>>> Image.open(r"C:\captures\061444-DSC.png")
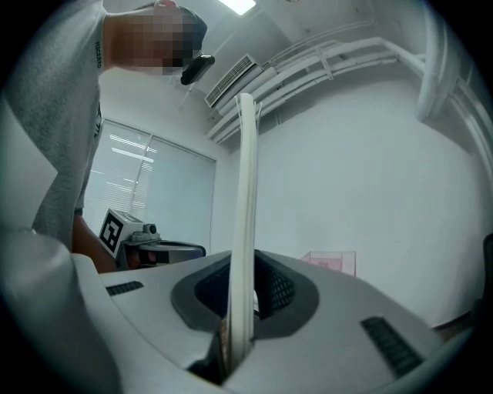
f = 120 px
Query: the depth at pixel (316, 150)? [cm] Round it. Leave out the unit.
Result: 100
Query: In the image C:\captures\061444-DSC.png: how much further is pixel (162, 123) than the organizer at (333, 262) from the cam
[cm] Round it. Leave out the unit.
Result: 67
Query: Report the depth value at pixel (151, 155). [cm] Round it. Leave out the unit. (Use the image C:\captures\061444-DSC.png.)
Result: 113
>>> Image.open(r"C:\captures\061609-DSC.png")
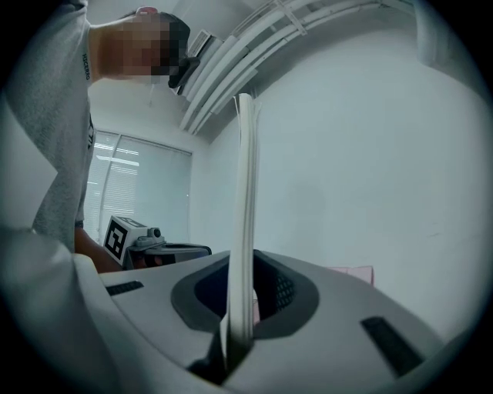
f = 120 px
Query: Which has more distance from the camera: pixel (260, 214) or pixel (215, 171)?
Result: pixel (215, 171)
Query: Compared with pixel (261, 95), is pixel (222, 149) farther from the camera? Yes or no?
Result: yes
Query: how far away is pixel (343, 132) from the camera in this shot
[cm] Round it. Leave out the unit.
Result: 49
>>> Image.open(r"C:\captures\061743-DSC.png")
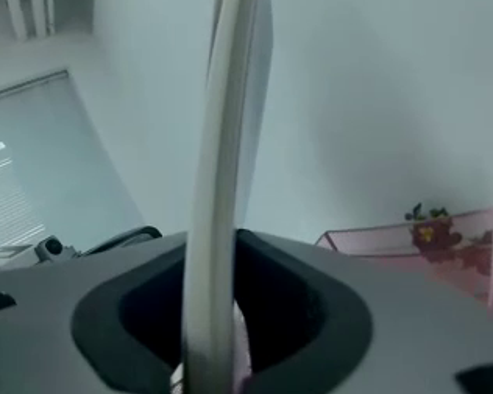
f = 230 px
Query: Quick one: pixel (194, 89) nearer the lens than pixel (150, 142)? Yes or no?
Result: yes
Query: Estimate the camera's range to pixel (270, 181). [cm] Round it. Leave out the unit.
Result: 74
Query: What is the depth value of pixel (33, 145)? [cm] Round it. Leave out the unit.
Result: 105
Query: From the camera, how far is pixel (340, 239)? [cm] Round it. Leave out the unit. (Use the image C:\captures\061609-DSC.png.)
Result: 49
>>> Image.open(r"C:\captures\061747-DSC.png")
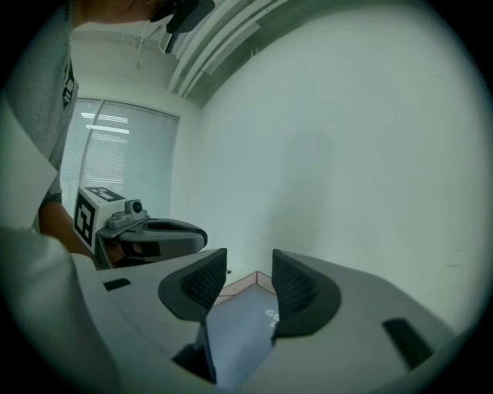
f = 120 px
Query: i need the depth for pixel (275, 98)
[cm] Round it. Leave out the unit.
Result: 52
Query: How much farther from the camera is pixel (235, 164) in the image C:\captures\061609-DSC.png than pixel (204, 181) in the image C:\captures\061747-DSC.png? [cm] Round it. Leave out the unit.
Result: 16
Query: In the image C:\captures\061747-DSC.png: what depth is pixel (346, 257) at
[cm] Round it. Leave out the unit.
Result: 31
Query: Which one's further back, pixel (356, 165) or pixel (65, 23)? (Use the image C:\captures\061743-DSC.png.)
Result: pixel (65, 23)
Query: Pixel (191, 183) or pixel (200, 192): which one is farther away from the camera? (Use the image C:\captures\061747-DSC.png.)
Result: pixel (191, 183)
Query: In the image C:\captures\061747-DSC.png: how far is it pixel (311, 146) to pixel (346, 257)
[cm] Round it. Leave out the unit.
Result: 45
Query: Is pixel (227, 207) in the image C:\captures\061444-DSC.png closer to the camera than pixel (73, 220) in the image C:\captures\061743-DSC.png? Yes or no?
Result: no
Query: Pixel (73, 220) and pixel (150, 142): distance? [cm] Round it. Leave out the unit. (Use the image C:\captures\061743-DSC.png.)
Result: 63
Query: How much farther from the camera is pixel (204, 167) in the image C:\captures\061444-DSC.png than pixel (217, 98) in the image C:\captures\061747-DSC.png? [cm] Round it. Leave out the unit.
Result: 62
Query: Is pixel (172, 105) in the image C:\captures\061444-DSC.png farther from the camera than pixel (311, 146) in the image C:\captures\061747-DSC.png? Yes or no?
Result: yes
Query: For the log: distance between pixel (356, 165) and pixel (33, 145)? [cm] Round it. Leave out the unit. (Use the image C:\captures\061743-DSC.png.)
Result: 158
